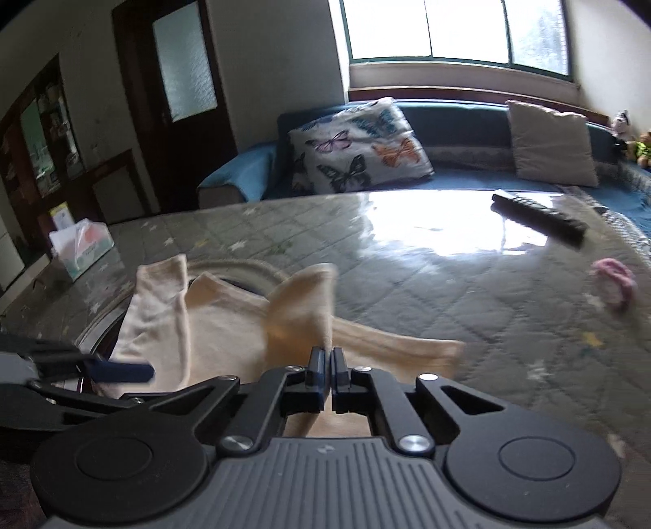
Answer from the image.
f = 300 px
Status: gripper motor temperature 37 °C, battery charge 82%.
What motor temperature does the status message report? The reported motor temperature is 37 °C.
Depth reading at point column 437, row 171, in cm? 144.0
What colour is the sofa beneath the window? The sofa is blue.
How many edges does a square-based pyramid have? Eight edges
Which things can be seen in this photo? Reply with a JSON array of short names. ["gripper", "beige cloth", "table", "remote control", "hair tie", "tissue pack", "sofa", "cushions", "window", "door", "cabinet"]
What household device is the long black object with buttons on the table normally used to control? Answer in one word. Television
